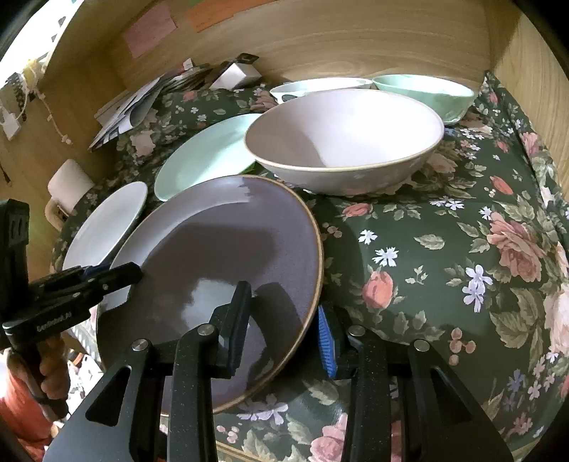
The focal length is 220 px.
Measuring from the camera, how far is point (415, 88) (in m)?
0.232

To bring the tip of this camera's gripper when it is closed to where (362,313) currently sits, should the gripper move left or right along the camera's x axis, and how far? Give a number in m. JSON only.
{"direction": "right", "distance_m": 0.044}

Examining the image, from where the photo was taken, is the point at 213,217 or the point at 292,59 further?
the point at 292,59

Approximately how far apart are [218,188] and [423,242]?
16.9 cm

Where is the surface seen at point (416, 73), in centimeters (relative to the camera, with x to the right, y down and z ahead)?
(22.9, -26.9, 23.4)

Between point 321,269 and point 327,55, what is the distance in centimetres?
35.8

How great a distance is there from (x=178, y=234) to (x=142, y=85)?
18.51 inches

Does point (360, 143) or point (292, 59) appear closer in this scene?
point (360, 143)

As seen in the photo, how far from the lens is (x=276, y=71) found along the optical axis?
31.6 centimetres

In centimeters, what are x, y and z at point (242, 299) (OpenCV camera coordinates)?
(-1.7, 3.0, 10.1)

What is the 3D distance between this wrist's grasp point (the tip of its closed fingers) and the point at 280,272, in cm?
1.5

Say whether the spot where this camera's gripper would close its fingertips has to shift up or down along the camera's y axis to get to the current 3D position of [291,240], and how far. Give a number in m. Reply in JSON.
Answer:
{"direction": "up", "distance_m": 0.034}

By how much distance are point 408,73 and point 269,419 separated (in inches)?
17.94

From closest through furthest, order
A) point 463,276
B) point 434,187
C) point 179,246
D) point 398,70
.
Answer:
1. point 463,276
2. point 434,187
3. point 179,246
4. point 398,70

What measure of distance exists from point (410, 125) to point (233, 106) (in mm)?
256

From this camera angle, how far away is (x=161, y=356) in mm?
65

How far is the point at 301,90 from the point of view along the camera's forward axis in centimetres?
29.8

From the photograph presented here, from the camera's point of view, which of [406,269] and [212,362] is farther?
[406,269]

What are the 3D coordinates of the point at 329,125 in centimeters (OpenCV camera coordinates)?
(5.3, -11.4, 20.2)

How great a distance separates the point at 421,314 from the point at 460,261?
0.140ft

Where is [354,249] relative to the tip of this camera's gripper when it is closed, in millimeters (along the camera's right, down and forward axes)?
(47, -28, 2)

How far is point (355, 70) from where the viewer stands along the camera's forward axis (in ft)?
0.907

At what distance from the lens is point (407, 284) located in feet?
0.343

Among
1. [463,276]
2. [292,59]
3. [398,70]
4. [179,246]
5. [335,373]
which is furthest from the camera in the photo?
[292,59]

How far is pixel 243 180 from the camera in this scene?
181 mm

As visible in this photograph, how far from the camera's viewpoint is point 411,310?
96mm

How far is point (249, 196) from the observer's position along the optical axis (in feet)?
0.582
